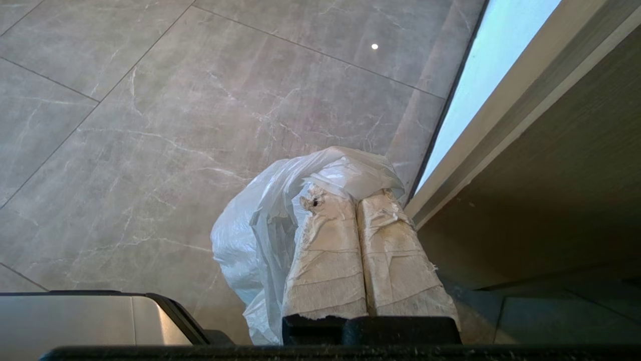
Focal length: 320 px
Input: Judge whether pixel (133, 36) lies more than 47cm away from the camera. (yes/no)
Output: Yes
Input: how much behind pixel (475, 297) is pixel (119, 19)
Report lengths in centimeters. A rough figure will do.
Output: 31cm
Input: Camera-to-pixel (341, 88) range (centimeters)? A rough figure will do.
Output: 88cm
